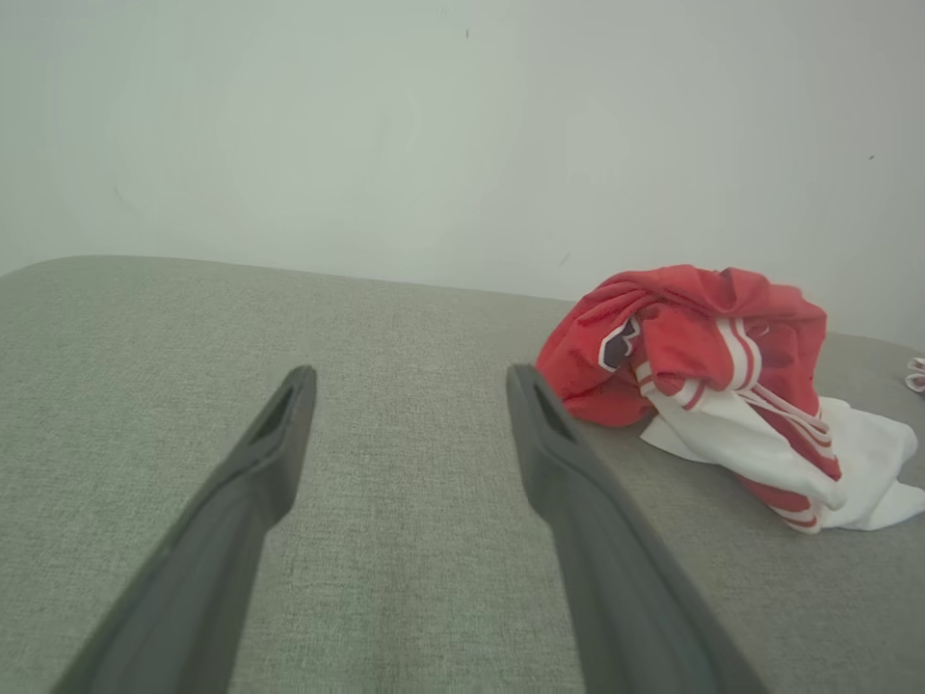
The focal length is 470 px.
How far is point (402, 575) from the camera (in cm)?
20.2
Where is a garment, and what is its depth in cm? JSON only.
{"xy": [685, 340], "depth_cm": 23.1}
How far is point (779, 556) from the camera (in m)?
0.23
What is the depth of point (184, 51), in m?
0.52
